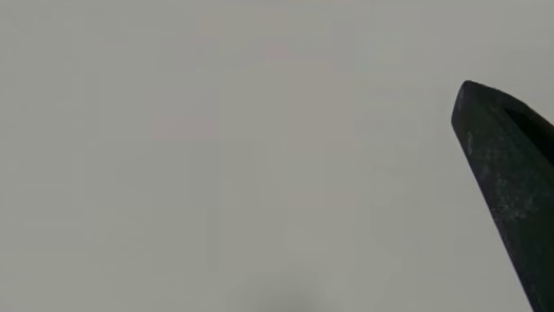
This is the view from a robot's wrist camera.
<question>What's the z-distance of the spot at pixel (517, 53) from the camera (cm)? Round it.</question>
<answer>~27 cm</answer>
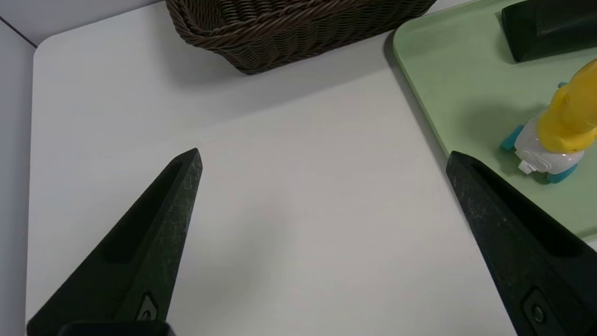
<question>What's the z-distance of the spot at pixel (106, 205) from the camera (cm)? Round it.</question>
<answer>~34 cm</answer>
